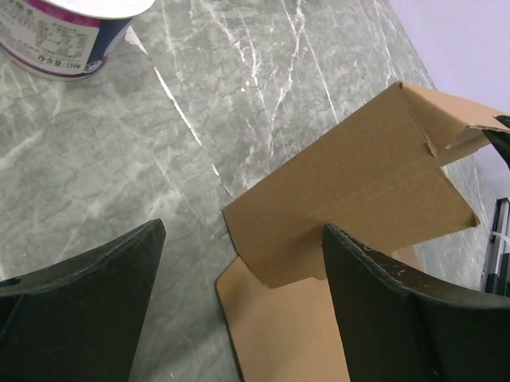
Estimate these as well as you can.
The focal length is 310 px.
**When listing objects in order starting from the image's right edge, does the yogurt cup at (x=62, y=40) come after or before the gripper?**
after

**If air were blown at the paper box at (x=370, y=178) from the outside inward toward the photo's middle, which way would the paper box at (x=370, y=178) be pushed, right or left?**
left

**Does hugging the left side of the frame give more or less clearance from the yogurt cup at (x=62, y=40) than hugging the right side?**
less

